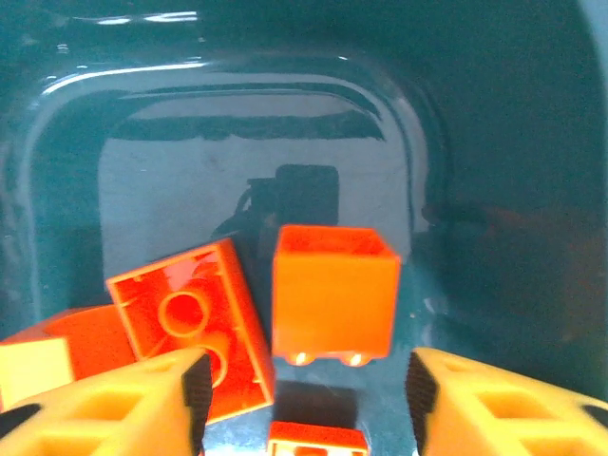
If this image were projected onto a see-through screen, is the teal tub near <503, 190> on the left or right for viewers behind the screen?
left
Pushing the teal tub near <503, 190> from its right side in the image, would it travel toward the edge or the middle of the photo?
the middle
